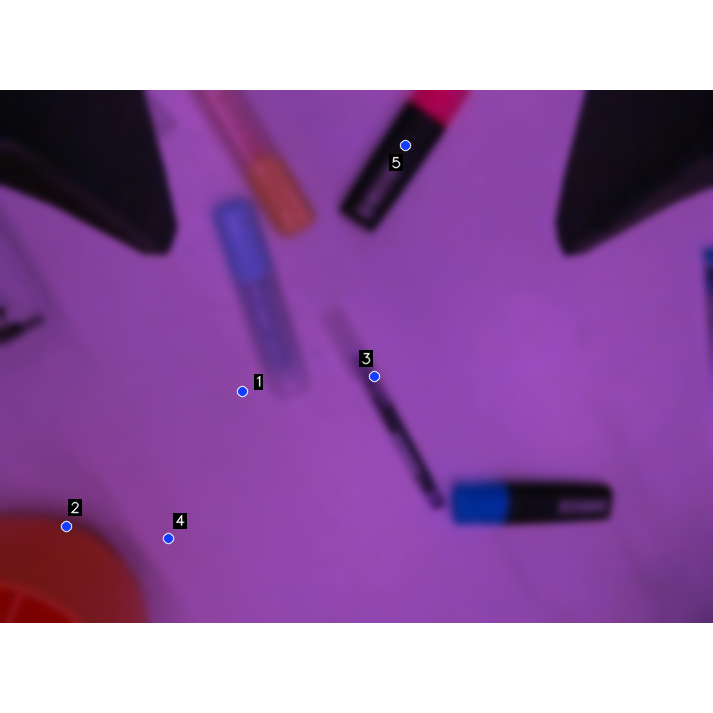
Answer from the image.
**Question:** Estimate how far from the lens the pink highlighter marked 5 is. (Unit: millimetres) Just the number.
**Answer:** 364

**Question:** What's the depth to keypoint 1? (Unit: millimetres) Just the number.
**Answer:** 395

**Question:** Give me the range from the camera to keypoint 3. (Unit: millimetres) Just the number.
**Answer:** 400

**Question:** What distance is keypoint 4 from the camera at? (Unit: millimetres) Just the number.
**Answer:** 407

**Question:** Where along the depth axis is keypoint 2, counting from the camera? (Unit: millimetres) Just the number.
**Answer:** 373

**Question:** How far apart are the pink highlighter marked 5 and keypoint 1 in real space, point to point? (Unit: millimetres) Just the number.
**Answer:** 171

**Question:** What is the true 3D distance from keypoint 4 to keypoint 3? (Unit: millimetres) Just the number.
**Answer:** 161

